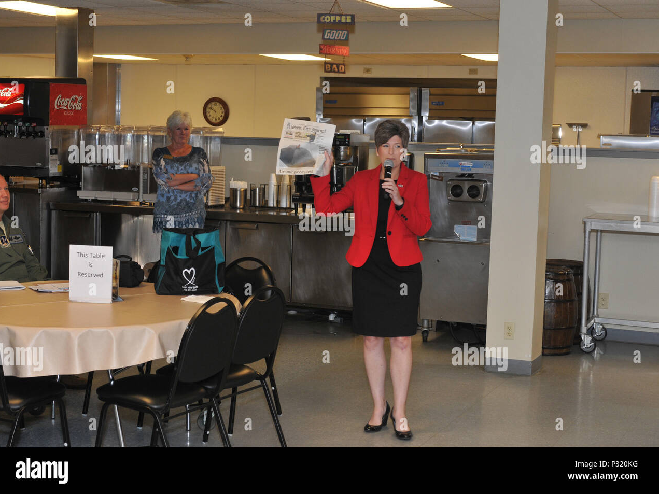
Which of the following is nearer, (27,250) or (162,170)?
(27,250)

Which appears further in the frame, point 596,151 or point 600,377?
point 596,151

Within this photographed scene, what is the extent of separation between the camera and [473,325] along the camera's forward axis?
6.79 m

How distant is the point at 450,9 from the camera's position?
8.18 m

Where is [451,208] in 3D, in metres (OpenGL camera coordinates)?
(1.02, 0.33, -6.60)

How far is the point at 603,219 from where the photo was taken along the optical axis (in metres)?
6.37

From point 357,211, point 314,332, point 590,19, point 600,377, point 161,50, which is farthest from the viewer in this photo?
point 161,50

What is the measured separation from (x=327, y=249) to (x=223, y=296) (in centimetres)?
290

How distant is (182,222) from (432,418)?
2524 millimetres

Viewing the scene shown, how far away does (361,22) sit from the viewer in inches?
373

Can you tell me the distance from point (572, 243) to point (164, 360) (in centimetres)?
373

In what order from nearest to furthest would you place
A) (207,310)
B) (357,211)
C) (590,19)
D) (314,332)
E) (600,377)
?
(207,310) < (357,211) < (600,377) < (314,332) < (590,19)

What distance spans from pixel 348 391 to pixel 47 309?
214 cm

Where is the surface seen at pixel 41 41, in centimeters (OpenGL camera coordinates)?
(-404, 288, -1104)

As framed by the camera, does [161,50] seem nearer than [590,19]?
No

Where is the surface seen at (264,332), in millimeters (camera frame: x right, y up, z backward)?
(-318, -413, -3825)

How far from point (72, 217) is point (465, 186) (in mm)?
3880

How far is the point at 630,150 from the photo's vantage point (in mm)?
6814

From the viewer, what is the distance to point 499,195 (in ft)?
18.5

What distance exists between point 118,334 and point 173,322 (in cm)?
26

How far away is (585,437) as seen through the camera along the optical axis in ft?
14.5

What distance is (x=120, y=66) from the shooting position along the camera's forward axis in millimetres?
12870

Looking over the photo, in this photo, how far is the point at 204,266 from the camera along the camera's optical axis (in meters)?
4.19
